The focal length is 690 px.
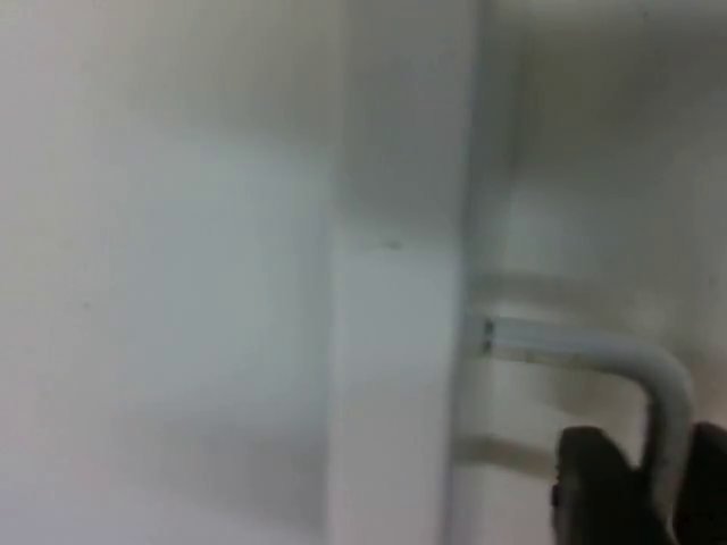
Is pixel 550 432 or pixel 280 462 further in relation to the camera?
pixel 280 462

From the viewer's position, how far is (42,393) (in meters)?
0.189

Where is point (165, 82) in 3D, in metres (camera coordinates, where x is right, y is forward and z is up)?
(-0.042, 0.145, 0.042)

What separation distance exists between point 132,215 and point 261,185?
3.5 centimetres

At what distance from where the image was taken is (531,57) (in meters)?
0.117

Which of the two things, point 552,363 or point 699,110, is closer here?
point 699,110

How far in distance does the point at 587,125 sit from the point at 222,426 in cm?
10.7

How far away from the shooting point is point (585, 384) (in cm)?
13.3

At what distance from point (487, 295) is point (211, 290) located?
0.064 m

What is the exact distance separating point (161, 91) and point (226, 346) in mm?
57

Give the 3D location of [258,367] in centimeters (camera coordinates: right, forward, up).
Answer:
(-2.5, 15.9, -1.9)

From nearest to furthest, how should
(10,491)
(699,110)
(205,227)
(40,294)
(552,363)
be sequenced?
(699,110) → (552,363) → (205,227) → (40,294) → (10,491)

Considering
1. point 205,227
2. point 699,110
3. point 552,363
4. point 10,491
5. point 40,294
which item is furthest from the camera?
point 10,491

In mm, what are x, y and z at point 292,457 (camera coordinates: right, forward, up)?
(-18, 164, -40)

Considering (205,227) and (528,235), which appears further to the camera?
(205,227)

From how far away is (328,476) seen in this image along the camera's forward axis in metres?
0.161

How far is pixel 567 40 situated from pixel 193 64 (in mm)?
73

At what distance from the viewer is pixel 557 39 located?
0.378ft

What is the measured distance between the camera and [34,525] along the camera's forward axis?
208mm

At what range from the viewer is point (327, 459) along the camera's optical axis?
0.160 m

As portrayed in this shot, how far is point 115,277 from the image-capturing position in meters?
0.166

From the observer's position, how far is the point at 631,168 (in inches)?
4.61

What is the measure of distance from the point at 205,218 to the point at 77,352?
0.186 feet
